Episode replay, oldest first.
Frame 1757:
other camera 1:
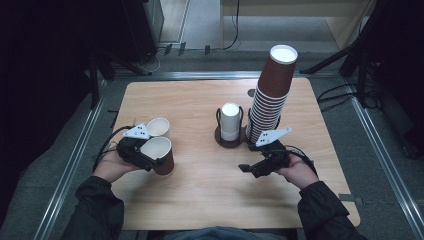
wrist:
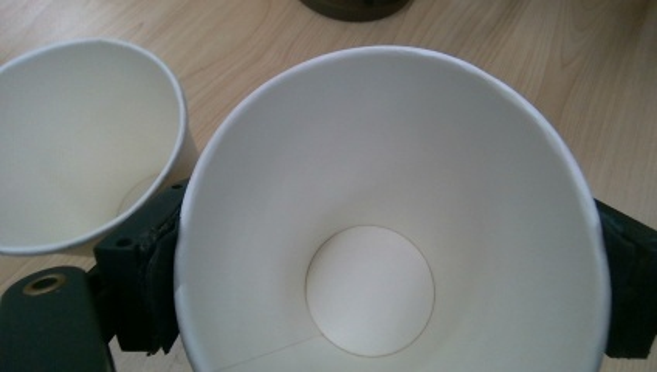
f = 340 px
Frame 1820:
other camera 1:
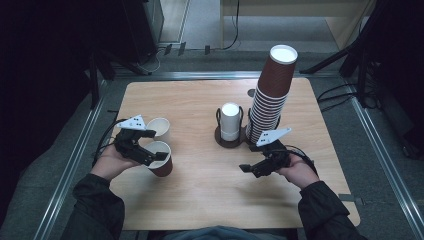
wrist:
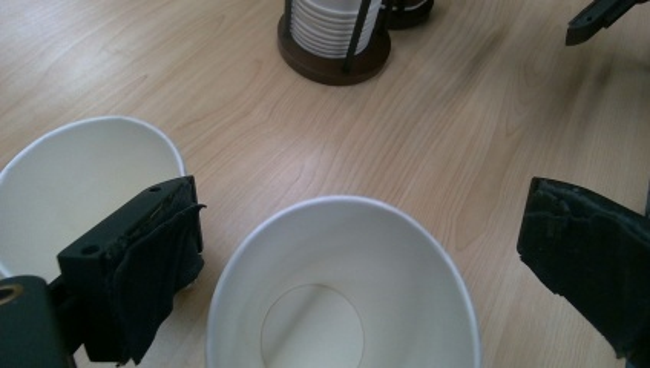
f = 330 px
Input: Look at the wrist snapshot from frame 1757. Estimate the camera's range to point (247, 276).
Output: Roughly 3.4 inches.
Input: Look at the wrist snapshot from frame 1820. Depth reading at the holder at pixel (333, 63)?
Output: Maybe 11.5 inches.
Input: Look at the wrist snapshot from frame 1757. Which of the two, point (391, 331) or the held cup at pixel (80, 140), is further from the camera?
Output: I think the held cup at pixel (80, 140).
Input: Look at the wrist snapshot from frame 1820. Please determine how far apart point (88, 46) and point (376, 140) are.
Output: Approximately 10.1 inches.
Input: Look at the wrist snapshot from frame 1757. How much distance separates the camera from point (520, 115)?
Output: I'd say 2.8 inches.
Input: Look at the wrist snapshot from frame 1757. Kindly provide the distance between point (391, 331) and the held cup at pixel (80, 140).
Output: Approximately 5.7 inches.
